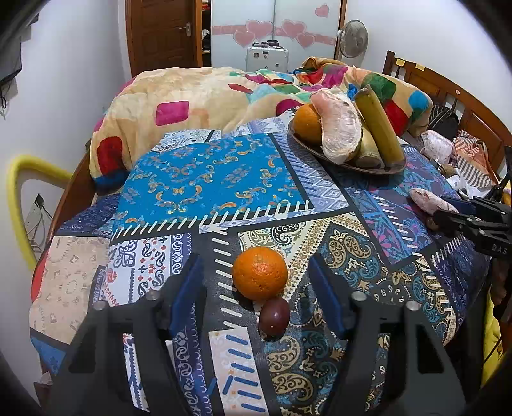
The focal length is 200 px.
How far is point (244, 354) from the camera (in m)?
0.099
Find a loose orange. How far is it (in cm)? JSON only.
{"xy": [260, 273], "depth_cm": 11.4}
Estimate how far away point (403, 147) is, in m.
0.304
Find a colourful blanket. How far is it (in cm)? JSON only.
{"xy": [179, 96], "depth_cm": 47.0}
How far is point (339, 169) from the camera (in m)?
0.236
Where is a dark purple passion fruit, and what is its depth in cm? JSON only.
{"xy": [274, 316], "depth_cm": 10.5}
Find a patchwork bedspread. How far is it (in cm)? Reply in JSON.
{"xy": [204, 179], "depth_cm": 21.6}
